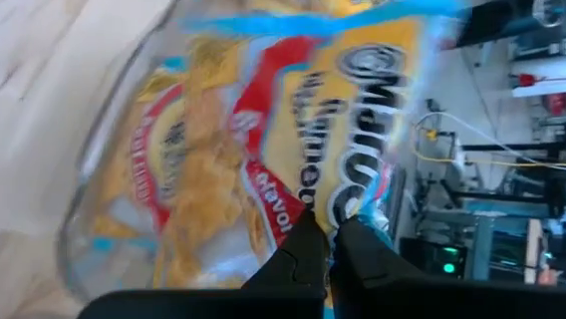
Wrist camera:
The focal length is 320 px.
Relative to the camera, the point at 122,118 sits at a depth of 0.23 metres.
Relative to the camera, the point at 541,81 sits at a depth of 3.46 metres.
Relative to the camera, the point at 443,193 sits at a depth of 3.17 metres.
